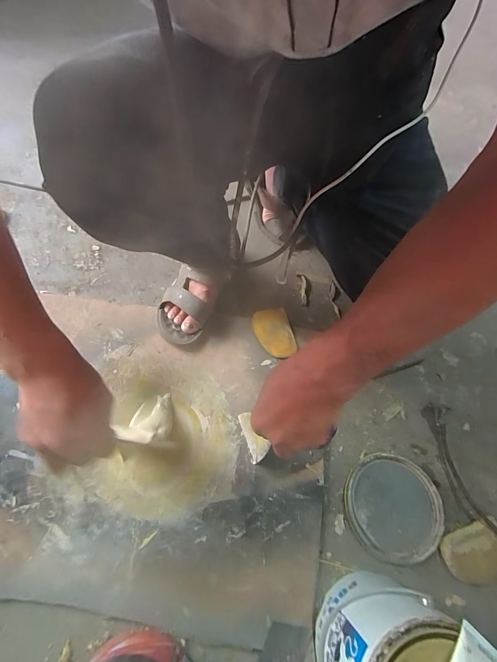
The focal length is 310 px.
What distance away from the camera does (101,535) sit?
1.380 ft

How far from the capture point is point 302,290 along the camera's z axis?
617 mm

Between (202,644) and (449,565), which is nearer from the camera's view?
(202,644)

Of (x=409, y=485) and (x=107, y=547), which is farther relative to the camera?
(x=409, y=485)

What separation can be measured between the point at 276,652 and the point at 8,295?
505mm

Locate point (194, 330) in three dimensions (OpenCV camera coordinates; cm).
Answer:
(-9.6, -0.1, 54.7)

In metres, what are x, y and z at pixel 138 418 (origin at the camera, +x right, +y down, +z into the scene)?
(-0.175, 0.139, 0.488)

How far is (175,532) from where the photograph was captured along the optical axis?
1.400ft

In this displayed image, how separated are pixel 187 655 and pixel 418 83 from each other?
701 millimetres

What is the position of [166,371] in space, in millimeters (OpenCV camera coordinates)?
(-140, 69, 525)

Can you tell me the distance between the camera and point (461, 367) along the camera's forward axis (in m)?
0.557

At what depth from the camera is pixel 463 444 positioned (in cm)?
50.8

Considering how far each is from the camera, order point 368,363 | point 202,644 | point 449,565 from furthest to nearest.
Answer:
point 449,565, point 202,644, point 368,363

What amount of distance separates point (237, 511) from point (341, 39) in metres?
0.522

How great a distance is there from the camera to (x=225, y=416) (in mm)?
498

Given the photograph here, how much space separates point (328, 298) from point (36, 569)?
2.013 ft

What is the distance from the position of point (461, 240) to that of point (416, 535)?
439 mm

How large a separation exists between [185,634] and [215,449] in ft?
0.717

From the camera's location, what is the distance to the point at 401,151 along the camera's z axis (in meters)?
0.393

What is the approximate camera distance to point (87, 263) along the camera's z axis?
0.621 m

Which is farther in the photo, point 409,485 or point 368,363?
point 409,485

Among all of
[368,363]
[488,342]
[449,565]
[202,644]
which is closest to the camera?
[368,363]

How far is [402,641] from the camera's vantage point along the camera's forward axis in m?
0.280
